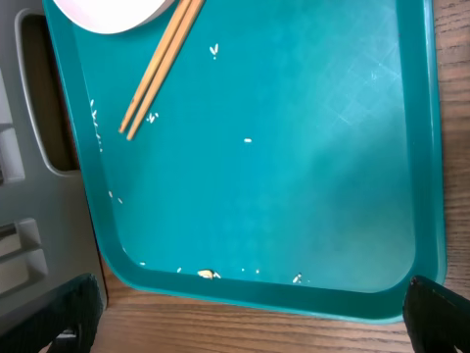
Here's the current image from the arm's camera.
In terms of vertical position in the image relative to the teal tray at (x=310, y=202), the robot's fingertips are further down.
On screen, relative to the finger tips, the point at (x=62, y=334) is lower.
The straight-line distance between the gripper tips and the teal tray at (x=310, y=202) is 136 millimetres.
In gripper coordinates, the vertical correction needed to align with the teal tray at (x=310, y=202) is 39 millimetres down.
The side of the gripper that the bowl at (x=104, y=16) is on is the left.
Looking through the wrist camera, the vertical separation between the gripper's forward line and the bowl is 83 millimetres up.
